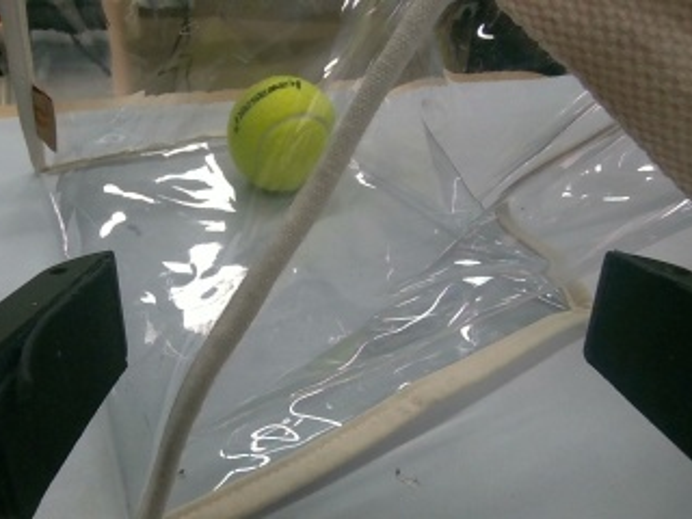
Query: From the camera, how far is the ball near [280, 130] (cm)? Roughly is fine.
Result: The depth of the ball near [280, 130] is 26 cm.
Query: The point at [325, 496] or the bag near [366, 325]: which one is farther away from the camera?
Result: Of the point at [325, 496] and the bag near [366, 325], the camera is farther from the bag near [366, 325].
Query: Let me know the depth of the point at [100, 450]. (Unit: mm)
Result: The camera sees the point at [100, 450] at a depth of 146 mm.
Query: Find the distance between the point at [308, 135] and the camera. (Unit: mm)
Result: The camera sees the point at [308, 135] at a depth of 261 mm.
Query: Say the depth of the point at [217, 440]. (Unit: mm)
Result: The distance from the camera to the point at [217, 440] is 152 mm.
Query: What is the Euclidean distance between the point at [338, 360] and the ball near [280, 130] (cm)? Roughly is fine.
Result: The Euclidean distance from the point at [338, 360] to the ball near [280, 130] measures 13 cm.
